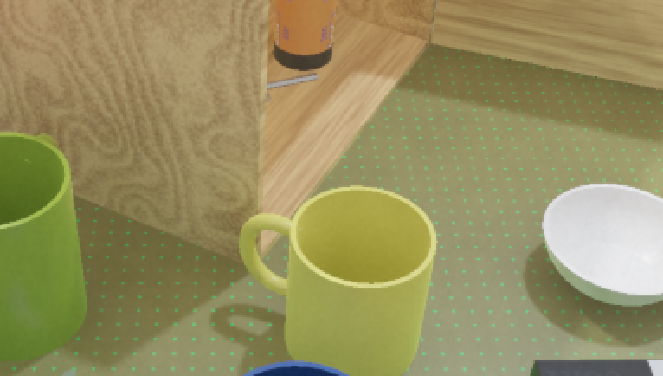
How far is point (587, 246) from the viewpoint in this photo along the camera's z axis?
0.738m

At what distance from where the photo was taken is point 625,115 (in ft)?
2.821

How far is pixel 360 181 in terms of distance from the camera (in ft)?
2.559

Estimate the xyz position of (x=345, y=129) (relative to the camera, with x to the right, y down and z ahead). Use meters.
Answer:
(0.010, -0.044, 0.814)

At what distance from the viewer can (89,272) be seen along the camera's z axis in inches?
27.30

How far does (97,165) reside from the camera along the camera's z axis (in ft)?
2.354

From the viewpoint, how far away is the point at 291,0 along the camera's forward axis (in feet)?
2.715

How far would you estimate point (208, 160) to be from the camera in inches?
26.21

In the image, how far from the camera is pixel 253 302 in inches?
26.93

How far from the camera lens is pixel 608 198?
74.2 centimetres
